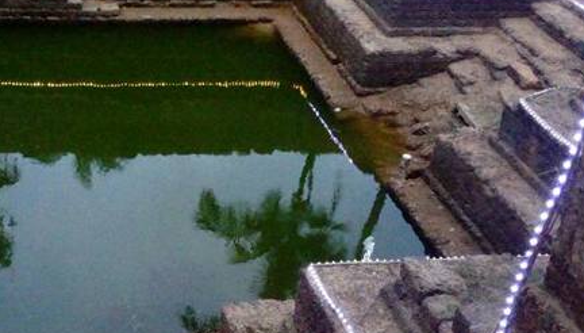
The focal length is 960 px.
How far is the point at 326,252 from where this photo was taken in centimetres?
667

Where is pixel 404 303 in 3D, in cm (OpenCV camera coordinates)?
(54, 67, 478)

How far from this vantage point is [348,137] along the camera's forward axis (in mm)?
7999

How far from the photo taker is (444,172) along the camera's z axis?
730 centimetres

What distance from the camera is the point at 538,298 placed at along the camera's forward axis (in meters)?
2.66

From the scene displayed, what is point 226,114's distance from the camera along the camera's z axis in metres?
8.24

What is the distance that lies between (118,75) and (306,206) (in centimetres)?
243

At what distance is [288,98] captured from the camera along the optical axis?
8572 mm

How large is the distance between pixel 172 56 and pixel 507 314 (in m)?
6.59

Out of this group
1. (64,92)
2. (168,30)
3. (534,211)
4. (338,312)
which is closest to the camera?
(338,312)

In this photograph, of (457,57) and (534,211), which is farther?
(457,57)

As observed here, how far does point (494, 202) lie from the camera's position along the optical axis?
664 centimetres

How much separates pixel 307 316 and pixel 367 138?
333 centimetres

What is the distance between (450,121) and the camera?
809 centimetres

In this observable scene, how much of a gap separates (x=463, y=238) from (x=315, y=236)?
3.28ft

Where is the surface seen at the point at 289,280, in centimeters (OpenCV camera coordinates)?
(-2, 75, 632)

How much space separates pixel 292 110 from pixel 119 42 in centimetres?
197

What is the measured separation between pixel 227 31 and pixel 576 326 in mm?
7501

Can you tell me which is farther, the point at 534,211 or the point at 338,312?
the point at 534,211

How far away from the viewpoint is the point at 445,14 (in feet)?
29.8

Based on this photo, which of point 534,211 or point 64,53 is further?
point 64,53

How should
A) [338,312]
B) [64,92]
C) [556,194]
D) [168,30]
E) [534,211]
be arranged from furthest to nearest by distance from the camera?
[168,30], [64,92], [534,211], [338,312], [556,194]

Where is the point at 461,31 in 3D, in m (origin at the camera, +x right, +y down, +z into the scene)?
(1.56, -1.25, 9.26)
